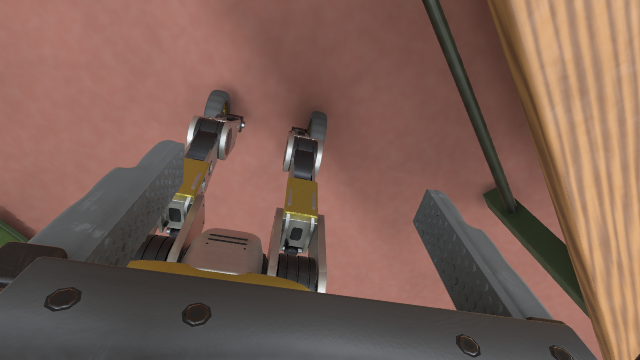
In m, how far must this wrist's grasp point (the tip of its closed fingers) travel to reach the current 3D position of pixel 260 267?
0.39

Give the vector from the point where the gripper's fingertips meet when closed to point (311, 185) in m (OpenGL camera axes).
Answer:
(-0.013, -0.010, -0.569)

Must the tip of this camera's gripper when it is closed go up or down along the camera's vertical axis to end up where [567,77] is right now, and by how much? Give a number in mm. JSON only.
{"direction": "up", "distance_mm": 152}

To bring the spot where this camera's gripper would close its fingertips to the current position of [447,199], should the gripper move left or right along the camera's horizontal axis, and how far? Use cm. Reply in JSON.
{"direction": "right", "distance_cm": 6.4}

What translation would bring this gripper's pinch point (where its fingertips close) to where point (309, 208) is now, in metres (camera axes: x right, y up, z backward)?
(-0.016, -0.055, -0.507)

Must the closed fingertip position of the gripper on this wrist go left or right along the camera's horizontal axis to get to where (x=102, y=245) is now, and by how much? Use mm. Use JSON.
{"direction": "left", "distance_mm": 49}

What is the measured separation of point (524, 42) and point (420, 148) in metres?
0.96

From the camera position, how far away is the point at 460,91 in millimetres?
1071

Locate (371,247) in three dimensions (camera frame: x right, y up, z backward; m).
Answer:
(0.258, -0.339, -1.642)

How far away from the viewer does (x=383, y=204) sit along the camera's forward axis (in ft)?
5.00

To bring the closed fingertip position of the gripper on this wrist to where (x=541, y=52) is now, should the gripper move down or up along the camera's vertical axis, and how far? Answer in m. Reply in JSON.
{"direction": "up", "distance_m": 0.181}

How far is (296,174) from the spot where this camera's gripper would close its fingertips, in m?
0.62

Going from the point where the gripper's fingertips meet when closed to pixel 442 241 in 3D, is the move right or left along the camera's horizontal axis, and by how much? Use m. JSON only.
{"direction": "right", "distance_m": 0.055}

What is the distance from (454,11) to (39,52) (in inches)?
57.91

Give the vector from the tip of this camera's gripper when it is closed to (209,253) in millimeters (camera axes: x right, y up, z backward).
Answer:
(-157, -106, -330)

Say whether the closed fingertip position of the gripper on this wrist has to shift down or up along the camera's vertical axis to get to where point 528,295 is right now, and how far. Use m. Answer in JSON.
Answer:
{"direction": "down", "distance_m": 0.033}

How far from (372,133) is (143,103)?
90.5 cm

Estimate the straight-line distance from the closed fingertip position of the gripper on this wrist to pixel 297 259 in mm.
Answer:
437

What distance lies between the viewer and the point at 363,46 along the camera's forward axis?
1194 millimetres

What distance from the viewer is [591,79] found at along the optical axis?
0.48 m
